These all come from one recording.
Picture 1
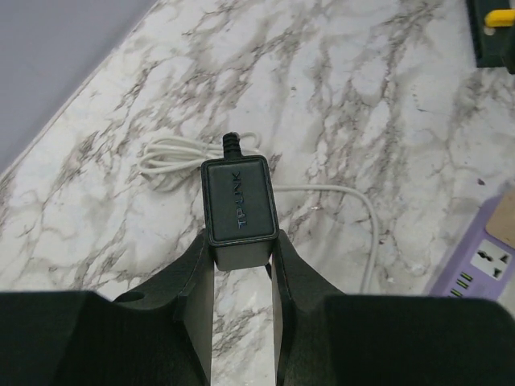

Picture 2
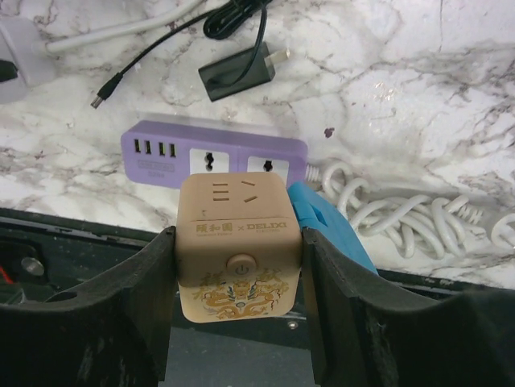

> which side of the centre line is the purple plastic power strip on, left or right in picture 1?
Right
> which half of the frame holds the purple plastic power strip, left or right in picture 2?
Left
